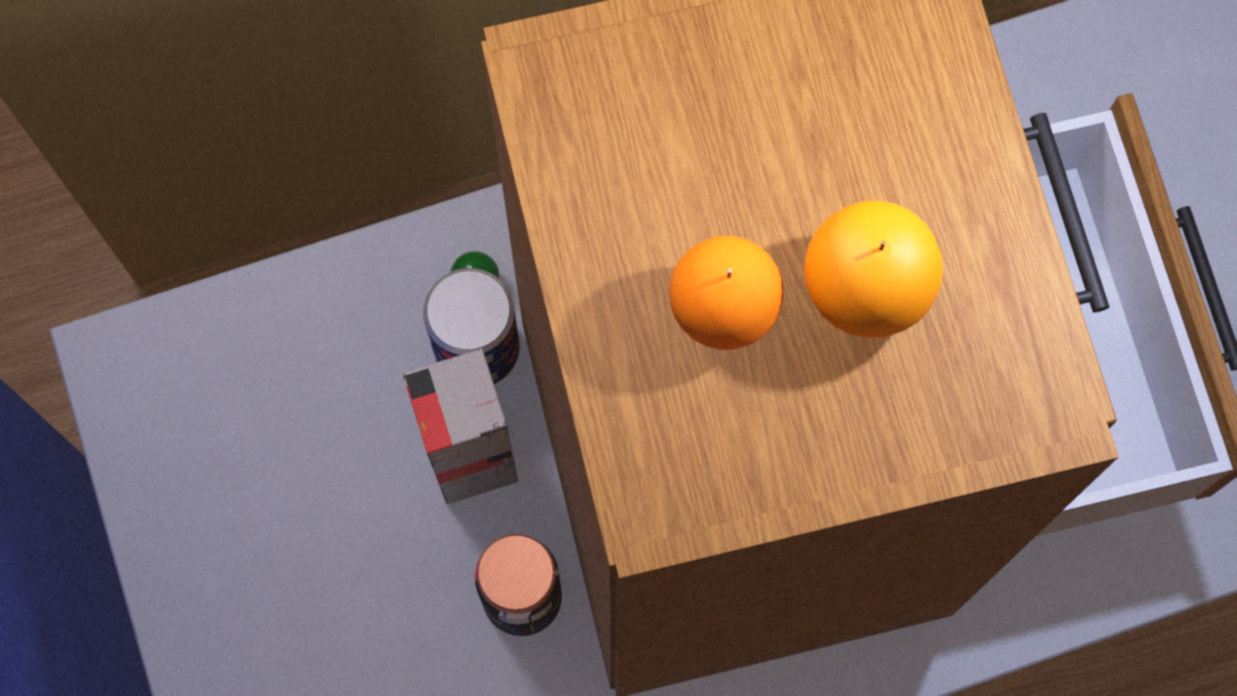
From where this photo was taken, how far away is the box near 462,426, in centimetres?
That's 152 cm.

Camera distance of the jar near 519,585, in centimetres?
About 156 cm from the camera.

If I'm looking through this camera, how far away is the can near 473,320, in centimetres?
It's 163 cm away.

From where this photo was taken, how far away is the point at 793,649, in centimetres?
The point at 793,649 sits about 163 cm away.

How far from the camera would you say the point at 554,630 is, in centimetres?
It's 167 cm away.

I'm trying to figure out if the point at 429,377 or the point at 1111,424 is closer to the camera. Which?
The point at 1111,424 sits closer.

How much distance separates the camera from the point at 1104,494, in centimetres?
144 cm, roughly.

